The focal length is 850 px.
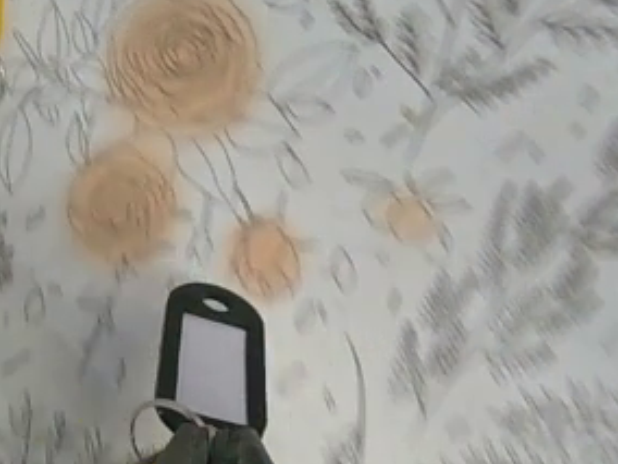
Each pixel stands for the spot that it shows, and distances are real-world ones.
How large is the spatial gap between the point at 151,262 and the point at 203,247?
0.54 inches

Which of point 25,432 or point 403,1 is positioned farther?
point 403,1

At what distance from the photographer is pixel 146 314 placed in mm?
211

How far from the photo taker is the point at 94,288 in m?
0.210

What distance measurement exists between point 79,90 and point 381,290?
0.093 m

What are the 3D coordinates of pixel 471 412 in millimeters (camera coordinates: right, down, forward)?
(41, 46, 217)

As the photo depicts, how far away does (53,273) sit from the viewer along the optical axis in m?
0.210

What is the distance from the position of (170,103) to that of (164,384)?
0.087 meters

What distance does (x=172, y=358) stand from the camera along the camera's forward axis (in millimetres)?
164

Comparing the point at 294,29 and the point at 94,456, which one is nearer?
the point at 94,456

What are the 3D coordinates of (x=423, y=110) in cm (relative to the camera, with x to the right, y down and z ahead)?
(2.9, -3.1, 22.7)

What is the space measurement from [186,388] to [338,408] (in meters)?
0.063

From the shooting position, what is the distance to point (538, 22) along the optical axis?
23.4 cm

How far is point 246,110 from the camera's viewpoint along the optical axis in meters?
0.222

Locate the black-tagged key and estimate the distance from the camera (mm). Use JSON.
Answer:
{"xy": [218, 362], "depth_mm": 167}

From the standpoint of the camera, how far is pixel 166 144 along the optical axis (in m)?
0.218

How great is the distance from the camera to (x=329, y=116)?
8.83 inches
